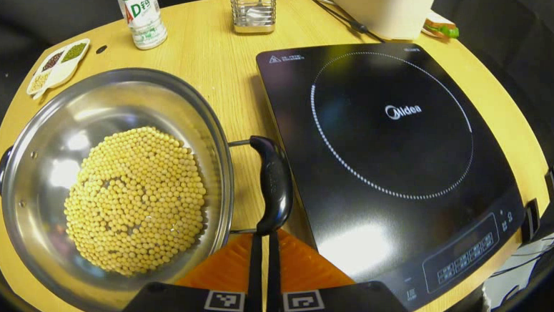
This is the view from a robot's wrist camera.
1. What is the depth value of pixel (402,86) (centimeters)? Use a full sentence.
The distance from the camera to pixel (402,86) is 21.9 cm.
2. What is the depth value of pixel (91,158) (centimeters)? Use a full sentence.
The distance from the camera to pixel (91,158) is 20.6 cm.
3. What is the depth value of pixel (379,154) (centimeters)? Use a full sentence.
The distance from the camera to pixel (379,154) is 18.4 cm.
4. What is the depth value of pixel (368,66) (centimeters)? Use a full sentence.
The distance from the camera to pixel (368,66) is 23.1 cm.
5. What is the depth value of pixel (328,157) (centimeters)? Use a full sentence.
The distance from the camera to pixel (328,157) is 18.3 cm.
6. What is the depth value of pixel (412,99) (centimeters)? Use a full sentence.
The distance from the camera to pixel (412,99) is 21.1 cm.
